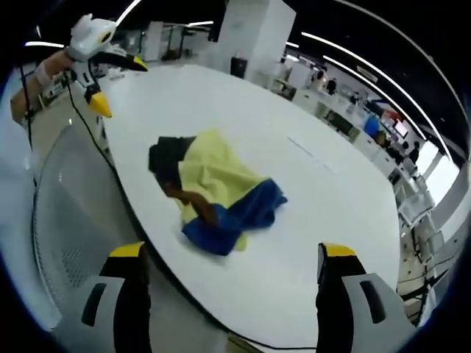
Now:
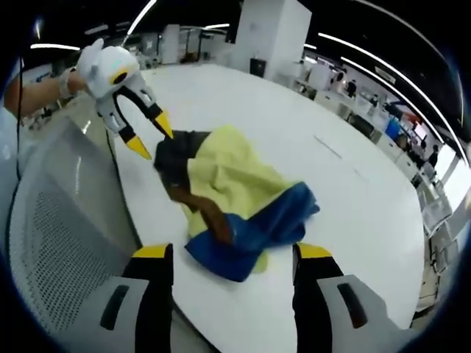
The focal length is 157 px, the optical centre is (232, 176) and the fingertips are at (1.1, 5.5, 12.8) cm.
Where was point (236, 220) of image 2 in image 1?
[219, 209]
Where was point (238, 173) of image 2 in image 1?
[219, 172]
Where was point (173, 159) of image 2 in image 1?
[165, 162]
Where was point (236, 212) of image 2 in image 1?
[219, 202]
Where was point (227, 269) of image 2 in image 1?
[214, 246]
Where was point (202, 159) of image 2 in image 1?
[190, 161]
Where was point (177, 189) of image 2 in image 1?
[170, 187]
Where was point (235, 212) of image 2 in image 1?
[218, 203]
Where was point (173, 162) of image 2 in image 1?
[165, 164]
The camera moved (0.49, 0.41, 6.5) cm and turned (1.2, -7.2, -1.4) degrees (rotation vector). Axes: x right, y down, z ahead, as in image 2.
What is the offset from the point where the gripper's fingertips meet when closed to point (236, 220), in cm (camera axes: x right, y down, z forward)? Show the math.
Match in image 1: (219, 209)
Lens distortion: small
Corrected for the turn = (219, 209) rotated by (-1.2, 7.2, 1.4) degrees = (238, 212)
Disparity in y = 212 - 220 = -8 px, too small to triangulate
Depth by eye ≈ 19.0 cm
Right of the camera ≈ 0.5 cm
Down from the camera ≈ 5.5 cm
Offset = (right, down, depth) - fingertips = (0.5, 5.5, 19.0) - (1.1, 5.5, 12.8) = (-0.6, 0.0, 6.2) cm
Between the fingers? no
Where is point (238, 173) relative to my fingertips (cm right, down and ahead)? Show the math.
Match in image 1: (219, 172)
Lens distortion: small
Corrected for the turn = (219, 172) rotated by (-1.2, 7.2, 1.4) degrees = (239, 175)
Disparity in y = 175 - 173 = 2 px, too small to triangulate
Depth by eye ≈ 24.0 cm
Right of the camera = (x - centre x) × depth / focal length = (238 - 232) × 24.0 / 157 = 0.9 cm
Down from the camera = (y - centre y) × depth / focal length = (173 - 176) × 24.0 / 157 = -0.5 cm
Offset = (right, down, depth) - fingertips = (0.9, -0.5, 24.0) - (1.1, 5.5, 12.8) = (-0.2, -6.0, 11.2) cm
Between the fingers? no
